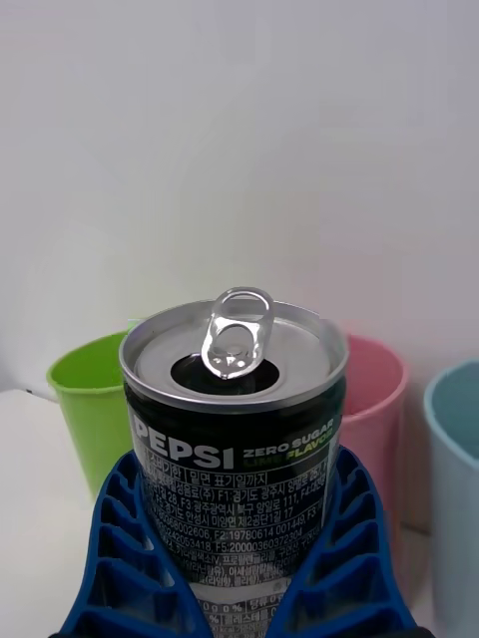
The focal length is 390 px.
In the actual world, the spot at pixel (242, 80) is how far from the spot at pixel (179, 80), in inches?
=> 2.9 inches
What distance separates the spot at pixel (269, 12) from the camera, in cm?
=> 32.8 centimeters
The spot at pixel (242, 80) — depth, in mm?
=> 355 millimeters
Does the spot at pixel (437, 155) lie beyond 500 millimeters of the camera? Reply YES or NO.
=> NO
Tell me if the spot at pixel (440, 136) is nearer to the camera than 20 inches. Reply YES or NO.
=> YES
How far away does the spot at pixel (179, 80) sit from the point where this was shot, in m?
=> 0.388 meters
